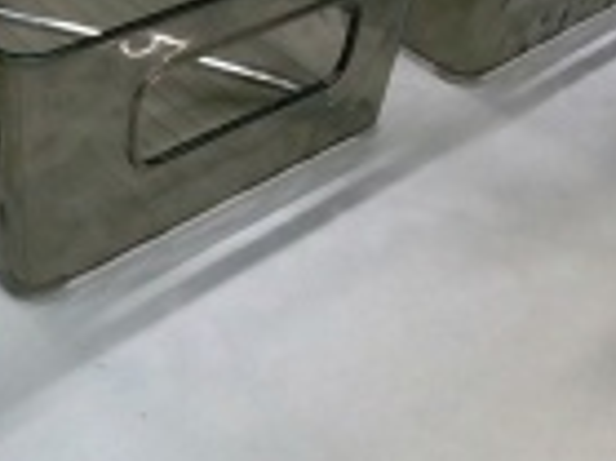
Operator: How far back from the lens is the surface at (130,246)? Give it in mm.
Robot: It's about 272mm away.
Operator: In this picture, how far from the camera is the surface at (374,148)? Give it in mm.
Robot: That's 334mm.
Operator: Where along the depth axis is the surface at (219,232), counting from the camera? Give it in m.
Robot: That's 0.289m.
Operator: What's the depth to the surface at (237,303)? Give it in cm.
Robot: Approximately 26.9cm.
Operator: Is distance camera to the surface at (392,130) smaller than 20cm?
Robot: No.
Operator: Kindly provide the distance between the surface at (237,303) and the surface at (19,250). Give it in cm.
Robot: Estimated: 6.2cm.
